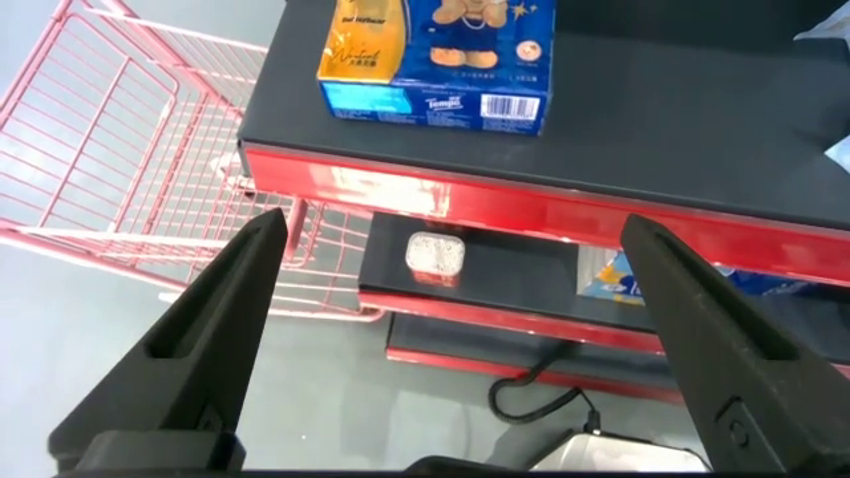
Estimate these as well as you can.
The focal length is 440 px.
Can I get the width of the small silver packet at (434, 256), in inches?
3.4 in, roughly.
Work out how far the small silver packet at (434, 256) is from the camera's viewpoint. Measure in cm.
Somewhere near 67.8 cm.
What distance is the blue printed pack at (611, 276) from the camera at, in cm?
60.5 cm from the camera.
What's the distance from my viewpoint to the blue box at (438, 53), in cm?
About 30.5 cm from the camera.
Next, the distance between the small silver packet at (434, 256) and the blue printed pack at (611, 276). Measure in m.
Looks like 0.254 m.
